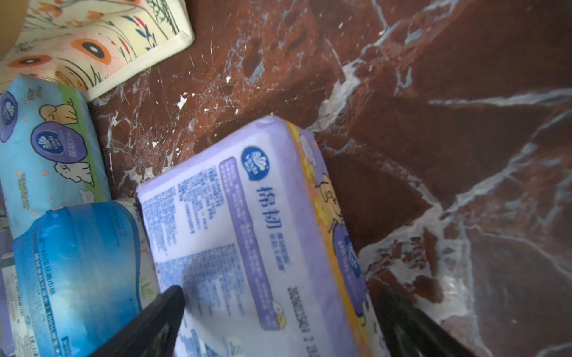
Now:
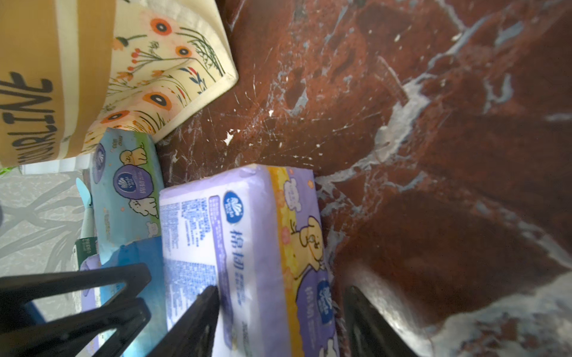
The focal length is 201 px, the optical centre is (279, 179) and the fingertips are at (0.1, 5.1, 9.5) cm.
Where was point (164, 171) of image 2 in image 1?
[101, 135]
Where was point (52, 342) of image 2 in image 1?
out of view
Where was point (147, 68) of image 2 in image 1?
[81, 6]
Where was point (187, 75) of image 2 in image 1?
[132, 26]
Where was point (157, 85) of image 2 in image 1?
[93, 31]
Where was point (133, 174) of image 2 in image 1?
[58, 134]
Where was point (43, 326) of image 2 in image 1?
out of view
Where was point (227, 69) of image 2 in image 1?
[182, 27]
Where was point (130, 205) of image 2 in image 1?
[56, 169]
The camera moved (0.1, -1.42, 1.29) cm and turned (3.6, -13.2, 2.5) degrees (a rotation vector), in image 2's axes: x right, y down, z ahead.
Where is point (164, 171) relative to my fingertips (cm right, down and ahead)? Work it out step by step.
In image 1: (101, 135)
Lens distortion: small, but non-square pixels can throw off triangulation
Estimated depth ~ 26.4 cm
Right of the camera = (x - centre x) * depth / focal length = (164 - 279) * 26.4 / 201 = -15.1 cm
Down from the camera = (y - centre y) * depth / focal length = (171 - 179) * 26.4 / 201 = -1.1 cm
From the fingertips = (right, down, depth) - fingertips = (-15.1, -1.1, 26.4) - (0.1, 5.1, 9.5) = (-15.2, -6.2, 16.9) cm
Between the fingers? no
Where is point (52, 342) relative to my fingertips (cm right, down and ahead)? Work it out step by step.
In image 1: out of view, so can't triangulate
Estimated depth ~ 9.1 cm
Right of the camera ~ -10.3 cm
Down from the camera ~ 6.9 cm
From the fingertips = (right, down, depth) - fingertips = (-10.3, 6.9, 9.1) - (0.1, 5.1, 9.5) = (-10.4, 1.8, -0.4) cm
Between the fingers? no
